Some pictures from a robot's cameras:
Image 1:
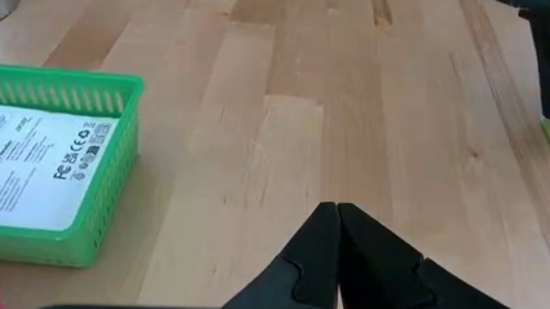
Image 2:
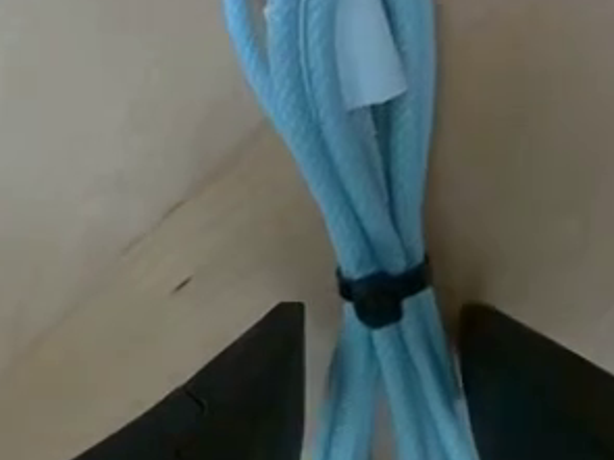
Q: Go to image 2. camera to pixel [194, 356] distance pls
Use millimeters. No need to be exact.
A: 122mm
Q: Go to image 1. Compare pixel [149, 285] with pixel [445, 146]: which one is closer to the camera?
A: pixel [149, 285]
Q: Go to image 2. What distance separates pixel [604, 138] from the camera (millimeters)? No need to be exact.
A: 97mm
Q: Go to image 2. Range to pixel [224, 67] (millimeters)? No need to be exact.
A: 105mm
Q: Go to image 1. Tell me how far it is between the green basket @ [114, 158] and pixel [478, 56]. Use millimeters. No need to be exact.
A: 328mm
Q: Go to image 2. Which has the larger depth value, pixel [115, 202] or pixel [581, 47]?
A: pixel [115, 202]
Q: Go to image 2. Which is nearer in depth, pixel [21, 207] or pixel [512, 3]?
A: pixel [512, 3]
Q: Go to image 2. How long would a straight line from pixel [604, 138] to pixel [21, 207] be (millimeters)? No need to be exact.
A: 97mm
